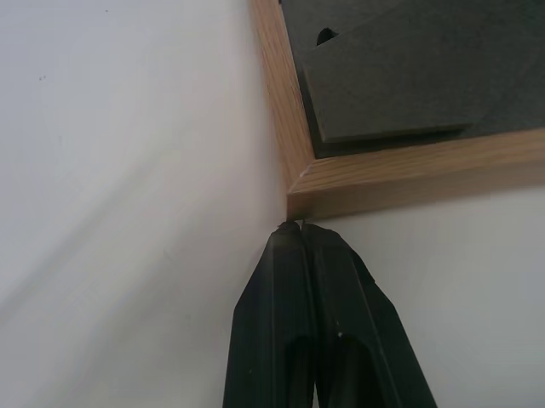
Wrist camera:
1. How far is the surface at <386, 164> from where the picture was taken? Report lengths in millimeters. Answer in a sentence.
The depth of the surface at <386, 164> is 78 mm.
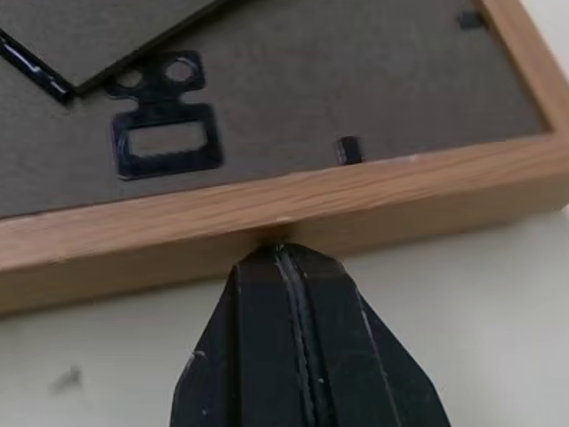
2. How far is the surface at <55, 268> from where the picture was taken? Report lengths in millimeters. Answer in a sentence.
The depth of the surface at <55, 268> is 89 mm.
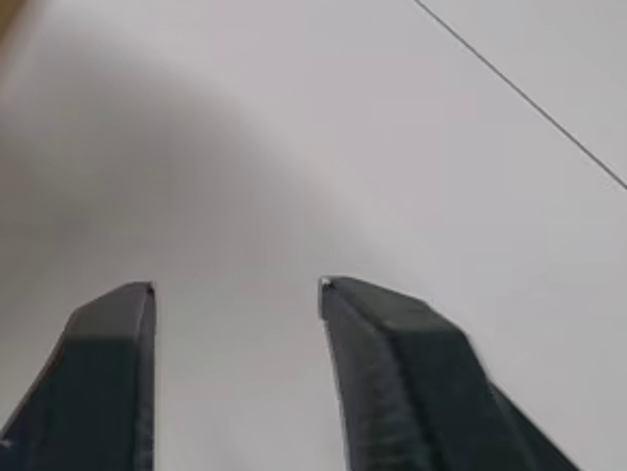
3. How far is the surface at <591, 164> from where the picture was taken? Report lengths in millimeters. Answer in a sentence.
The depth of the surface at <591, 164> is 266 mm.
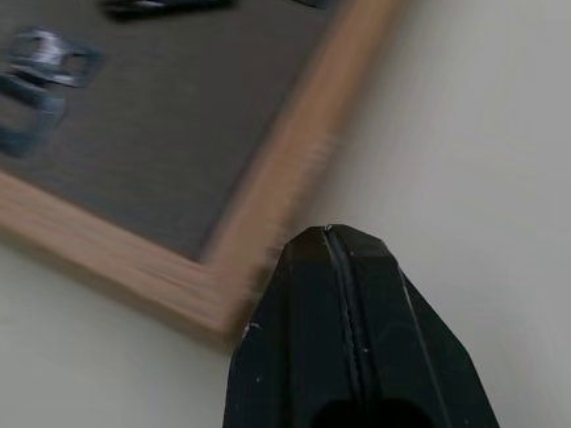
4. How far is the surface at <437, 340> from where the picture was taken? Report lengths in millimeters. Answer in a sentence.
The depth of the surface at <437, 340> is 67 mm.
